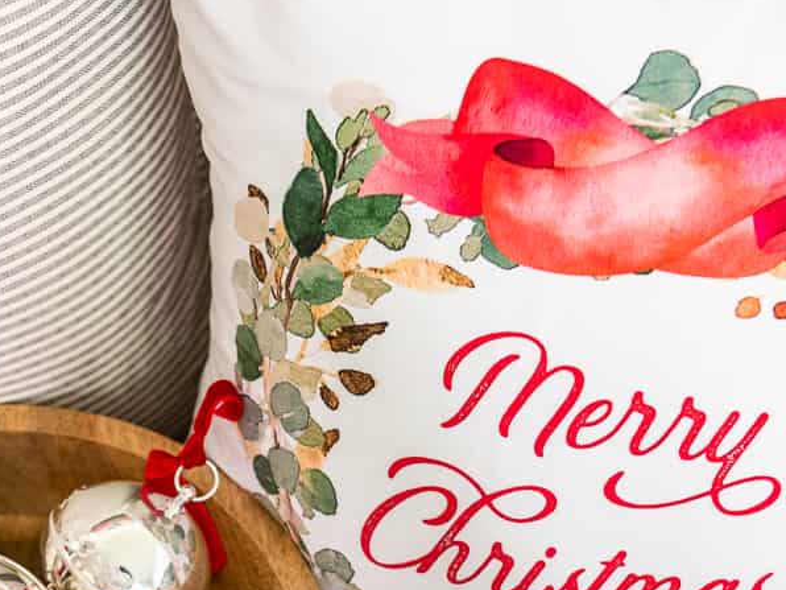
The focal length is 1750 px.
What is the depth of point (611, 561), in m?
0.646
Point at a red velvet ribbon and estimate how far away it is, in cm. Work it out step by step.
Pixel: (195, 458)
Edges: (212, 383), (212, 572)
Size in the image = 572 − 383 = 189 px
Real size ≈ 7.6 cm
Distance from the camera = focal length × real size ÷ size in the image = 1750 × 7.6 ÷ 189 = 70.4 cm
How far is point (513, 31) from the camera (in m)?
0.592
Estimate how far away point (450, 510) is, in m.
0.652
